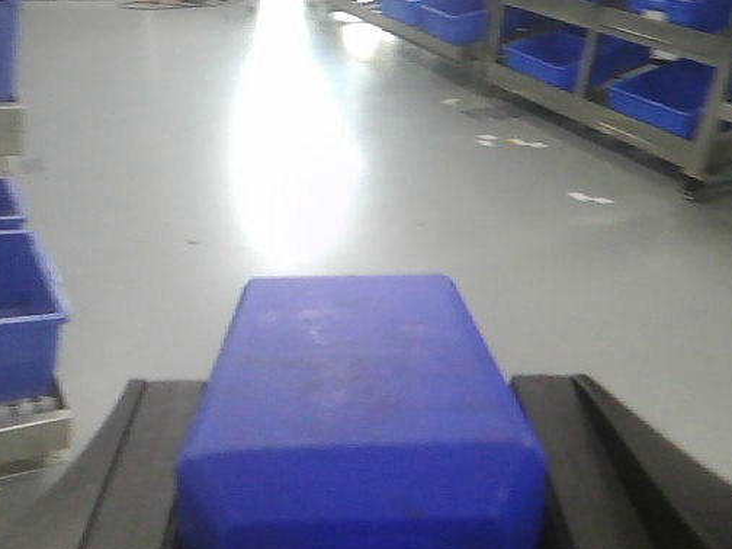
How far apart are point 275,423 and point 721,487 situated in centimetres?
5.2

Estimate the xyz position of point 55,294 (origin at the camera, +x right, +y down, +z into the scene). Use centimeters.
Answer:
(-57.4, 3.6, 134.0)

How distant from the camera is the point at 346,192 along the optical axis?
2576 mm

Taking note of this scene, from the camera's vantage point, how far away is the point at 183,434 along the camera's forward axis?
0.316ft

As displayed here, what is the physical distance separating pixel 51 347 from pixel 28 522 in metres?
1.33

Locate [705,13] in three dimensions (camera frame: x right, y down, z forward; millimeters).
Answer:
(1229, -948, 2588)

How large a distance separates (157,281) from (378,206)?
82.2 centimetres

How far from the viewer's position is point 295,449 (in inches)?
3.19

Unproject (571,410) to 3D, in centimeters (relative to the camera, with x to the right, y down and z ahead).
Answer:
(2.9, 1.9, 10.3)

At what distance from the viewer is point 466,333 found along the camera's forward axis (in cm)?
10.6

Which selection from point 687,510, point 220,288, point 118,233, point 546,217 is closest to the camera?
point 687,510

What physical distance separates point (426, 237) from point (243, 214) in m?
0.62

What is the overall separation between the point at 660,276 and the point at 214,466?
2294 mm

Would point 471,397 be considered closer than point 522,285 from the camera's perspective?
Yes

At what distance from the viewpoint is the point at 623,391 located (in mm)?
1748

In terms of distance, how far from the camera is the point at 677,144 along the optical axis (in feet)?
8.97

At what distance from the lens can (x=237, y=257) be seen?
84.74 inches

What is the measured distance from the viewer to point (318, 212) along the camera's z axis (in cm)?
243.5

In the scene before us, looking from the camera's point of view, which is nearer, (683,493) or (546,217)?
(683,493)

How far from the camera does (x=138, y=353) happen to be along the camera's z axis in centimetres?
175.3

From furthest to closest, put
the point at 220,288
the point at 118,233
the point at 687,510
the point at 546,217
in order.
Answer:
the point at 546,217 → the point at 118,233 → the point at 220,288 → the point at 687,510

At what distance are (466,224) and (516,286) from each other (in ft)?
1.28
